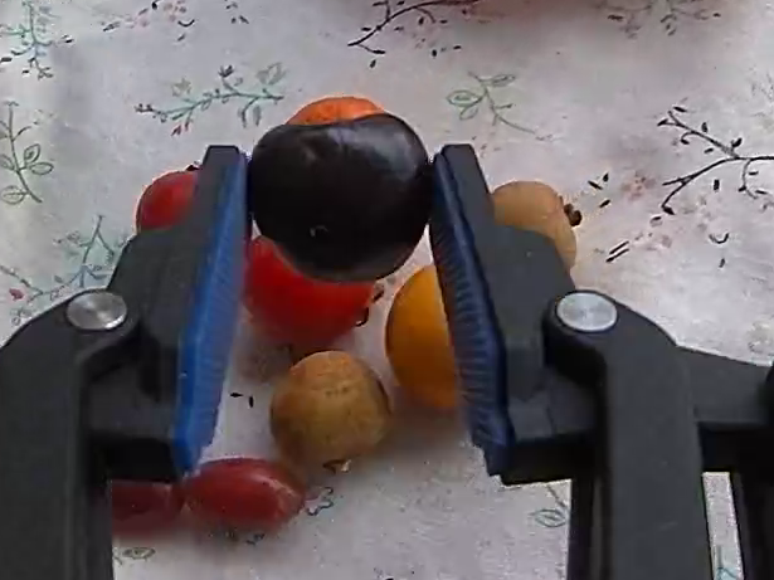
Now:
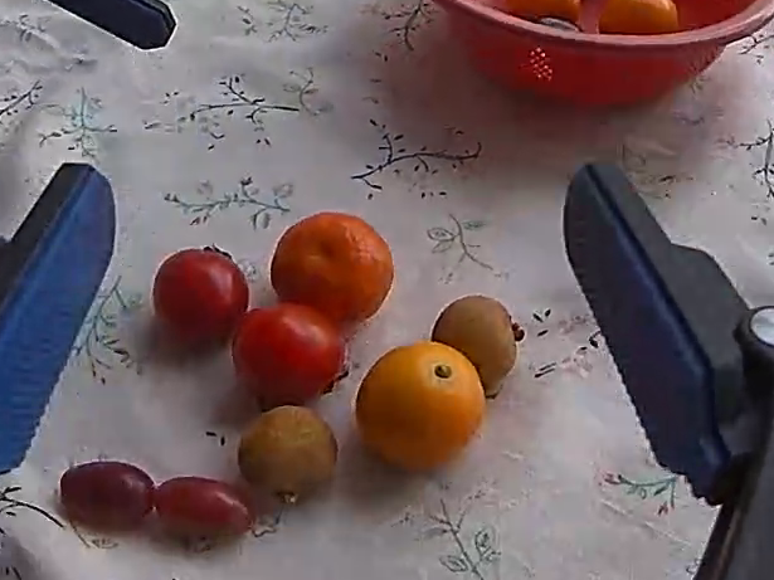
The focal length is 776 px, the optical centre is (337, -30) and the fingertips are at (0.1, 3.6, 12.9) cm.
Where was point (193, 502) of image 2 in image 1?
[228, 491]
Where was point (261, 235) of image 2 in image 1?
[254, 134]
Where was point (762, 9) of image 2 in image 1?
out of view
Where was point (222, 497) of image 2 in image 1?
[262, 479]
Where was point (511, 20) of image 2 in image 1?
out of view
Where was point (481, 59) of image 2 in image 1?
out of view
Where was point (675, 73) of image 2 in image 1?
out of view
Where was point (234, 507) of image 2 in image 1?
[278, 490]
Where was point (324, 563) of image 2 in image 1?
[396, 539]
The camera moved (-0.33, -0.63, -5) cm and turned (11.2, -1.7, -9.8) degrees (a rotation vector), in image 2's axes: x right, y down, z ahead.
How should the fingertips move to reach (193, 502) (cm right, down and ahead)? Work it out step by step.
In image 1: (228, 491)
Lens distortion: too large to triangulate
Depth: about 16.6 cm
Right of the camera: about -3.8 cm
Down from the camera: about 14.0 cm
From the fingertips = (right, down, depth) - fingertips = (-3.8, 14.0, 16.6) - (0.1, 3.6, 12.9) = (-3.9, 10.4, 3.7) cm
Would closing now pinch that exact spot? no
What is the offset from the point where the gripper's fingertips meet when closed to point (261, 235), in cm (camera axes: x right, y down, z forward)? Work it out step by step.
In image 1: (254, 134)
Lens distortion: too large to triangulate
Depth: about 27.5 cm
Right of the camera: about -2.8 cm
Down from the camera: about 9.8 cm
From the fingertips = (right, down, depth) - fingertips = (-2.8, 9.8, 27.5) - (0.1, 3.6, 12.9) = (-2.9, 6.2, 14.6) cm
Would closing now pinch that exact spot? no
